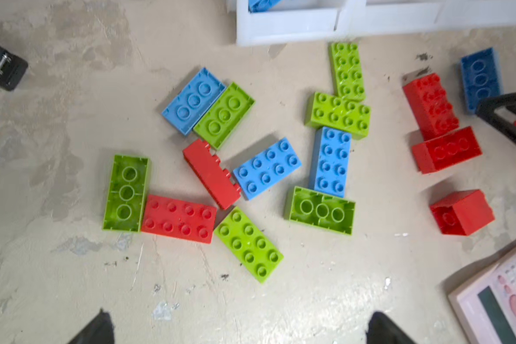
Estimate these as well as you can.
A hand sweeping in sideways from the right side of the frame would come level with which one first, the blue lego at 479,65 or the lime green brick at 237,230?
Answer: the blue lego
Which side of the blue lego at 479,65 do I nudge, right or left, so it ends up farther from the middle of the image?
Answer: left
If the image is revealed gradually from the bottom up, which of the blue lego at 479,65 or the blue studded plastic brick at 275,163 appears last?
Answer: the blue lego
